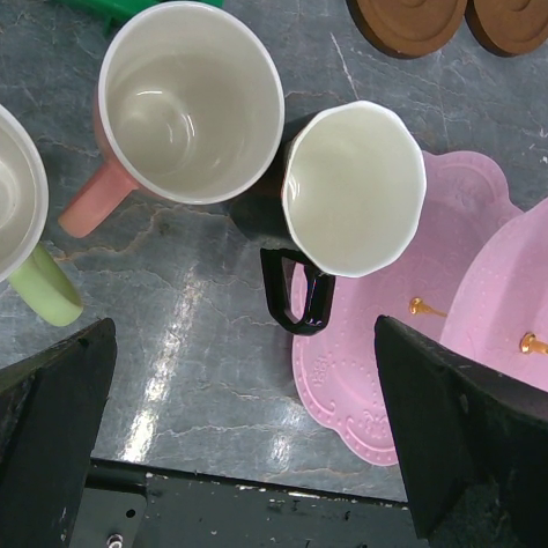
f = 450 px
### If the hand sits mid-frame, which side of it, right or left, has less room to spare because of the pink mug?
left

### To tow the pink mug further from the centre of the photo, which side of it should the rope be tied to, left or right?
left

